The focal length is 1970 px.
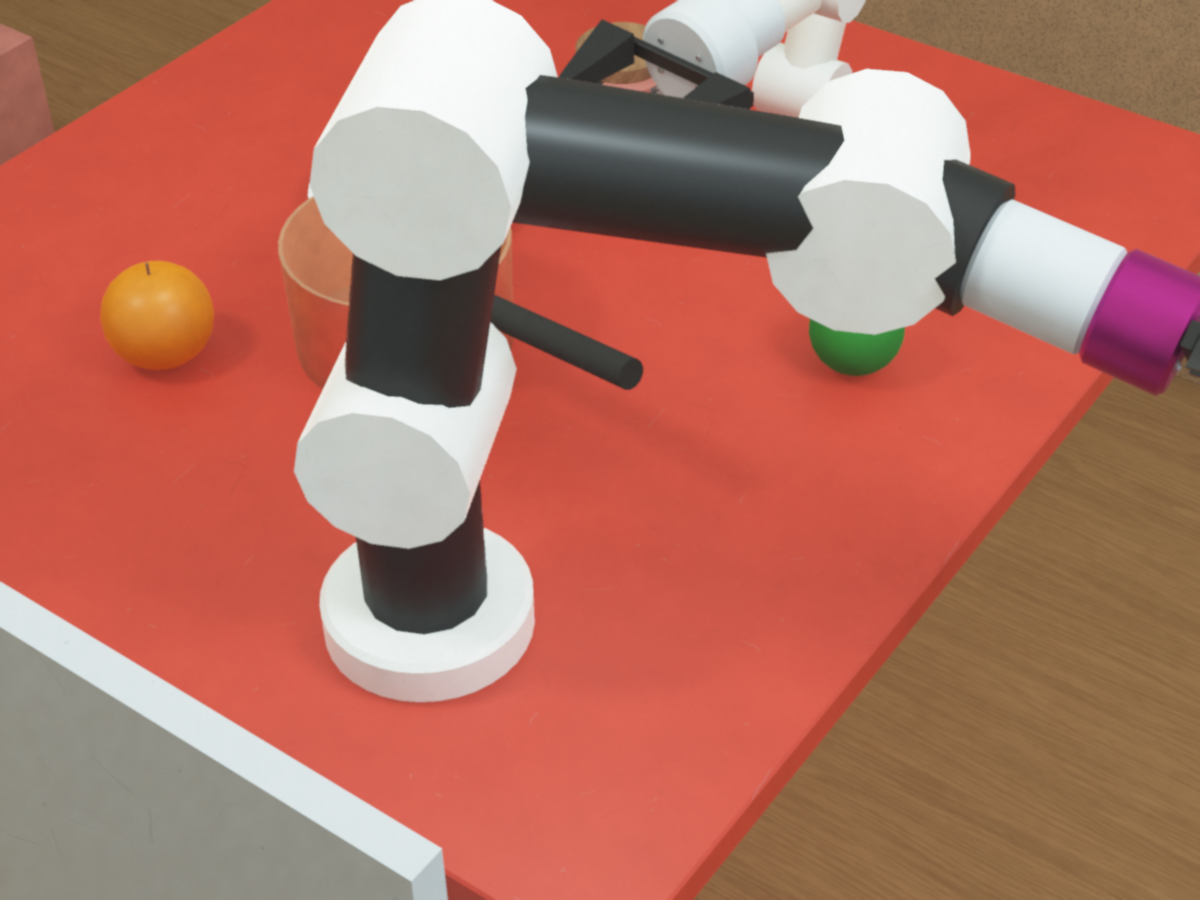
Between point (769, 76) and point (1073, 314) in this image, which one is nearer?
point (1073, 314)

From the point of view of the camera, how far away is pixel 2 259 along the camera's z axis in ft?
5.200

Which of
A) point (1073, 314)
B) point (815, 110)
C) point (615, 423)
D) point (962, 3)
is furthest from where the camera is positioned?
point (962, 3)

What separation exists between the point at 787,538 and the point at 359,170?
479mm

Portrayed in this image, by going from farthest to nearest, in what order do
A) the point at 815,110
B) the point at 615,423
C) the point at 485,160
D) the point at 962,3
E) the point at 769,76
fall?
the point at 962,3, the point at 769,76, the point at 615,423, the point at 815,110, the point at 485,160

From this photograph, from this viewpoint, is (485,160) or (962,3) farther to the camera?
(962,3)

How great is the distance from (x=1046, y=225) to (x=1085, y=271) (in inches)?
1.40

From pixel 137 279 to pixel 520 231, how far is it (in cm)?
32.4

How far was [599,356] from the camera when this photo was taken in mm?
1294

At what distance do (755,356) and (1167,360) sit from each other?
1.582ft

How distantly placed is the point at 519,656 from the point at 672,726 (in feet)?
0.360

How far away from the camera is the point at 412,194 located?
98.0 centimetres

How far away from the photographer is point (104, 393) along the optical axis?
4.787 feet

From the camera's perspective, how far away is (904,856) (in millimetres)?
2038

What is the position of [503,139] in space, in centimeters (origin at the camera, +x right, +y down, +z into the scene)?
(-4.8, -15.3, 97.1)

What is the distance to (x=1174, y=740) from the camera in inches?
84.52

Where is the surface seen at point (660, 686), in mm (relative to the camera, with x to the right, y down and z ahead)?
(38, 149, 1239)

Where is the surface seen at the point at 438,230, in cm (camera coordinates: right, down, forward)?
(-8.1, -11.0, 99.2)

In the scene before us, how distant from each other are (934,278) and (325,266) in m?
0.597

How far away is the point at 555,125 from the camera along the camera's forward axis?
100.3 centimetres

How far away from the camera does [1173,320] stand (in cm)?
103.0

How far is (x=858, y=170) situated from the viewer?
104.7 centimetres
